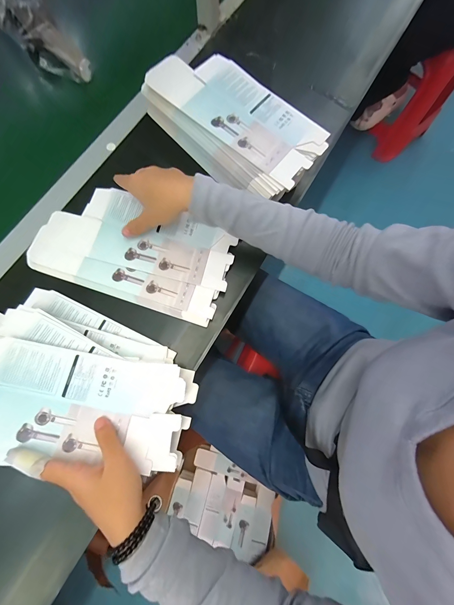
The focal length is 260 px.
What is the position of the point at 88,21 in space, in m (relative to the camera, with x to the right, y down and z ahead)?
(-0.640, -1.300, 1.199)

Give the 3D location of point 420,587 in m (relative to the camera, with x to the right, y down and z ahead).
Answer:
(0.126, 0.185, 0.168)

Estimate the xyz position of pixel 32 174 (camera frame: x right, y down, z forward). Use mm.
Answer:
(-525, -345, 700)

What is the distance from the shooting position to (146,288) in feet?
1.20

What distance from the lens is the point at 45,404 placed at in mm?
296

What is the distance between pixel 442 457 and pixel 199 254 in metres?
0.33

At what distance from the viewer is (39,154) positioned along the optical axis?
0.69m

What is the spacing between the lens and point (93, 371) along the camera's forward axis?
0.31 meters

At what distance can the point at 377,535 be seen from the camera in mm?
208

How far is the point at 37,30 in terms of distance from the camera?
0.43m

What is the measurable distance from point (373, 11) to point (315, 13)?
0.614 ft

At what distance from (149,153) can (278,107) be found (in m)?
0.22

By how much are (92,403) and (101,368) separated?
0.04 m

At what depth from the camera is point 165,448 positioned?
0.978ft

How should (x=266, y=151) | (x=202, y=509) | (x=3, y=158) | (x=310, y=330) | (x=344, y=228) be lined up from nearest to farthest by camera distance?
(x=344, y=228) → (x=266, y=151) → (x=310, y=330) → (x=3, y=158) → (x=202, y=509)

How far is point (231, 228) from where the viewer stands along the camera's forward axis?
1.071 ft

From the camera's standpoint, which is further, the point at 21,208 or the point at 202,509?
the point at 202,509

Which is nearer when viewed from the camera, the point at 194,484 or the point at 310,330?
the point at 310,330

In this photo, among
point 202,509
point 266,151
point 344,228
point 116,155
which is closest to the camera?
point 344,228

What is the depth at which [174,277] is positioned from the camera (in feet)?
1.21

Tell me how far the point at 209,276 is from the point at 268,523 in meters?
0.97

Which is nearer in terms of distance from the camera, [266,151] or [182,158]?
[266,151]

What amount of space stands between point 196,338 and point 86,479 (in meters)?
0.20
